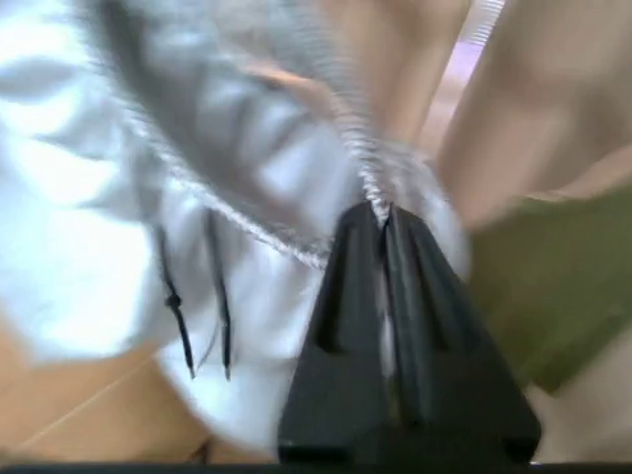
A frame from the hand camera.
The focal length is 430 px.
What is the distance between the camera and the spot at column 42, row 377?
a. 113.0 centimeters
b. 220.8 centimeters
a
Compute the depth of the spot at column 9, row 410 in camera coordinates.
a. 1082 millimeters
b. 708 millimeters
a
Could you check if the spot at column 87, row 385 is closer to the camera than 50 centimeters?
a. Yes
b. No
b
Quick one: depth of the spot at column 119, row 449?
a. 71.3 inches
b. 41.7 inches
b
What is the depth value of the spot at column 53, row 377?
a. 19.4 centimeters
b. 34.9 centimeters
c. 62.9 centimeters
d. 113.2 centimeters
d
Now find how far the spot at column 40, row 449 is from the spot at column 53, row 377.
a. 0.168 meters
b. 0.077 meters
a
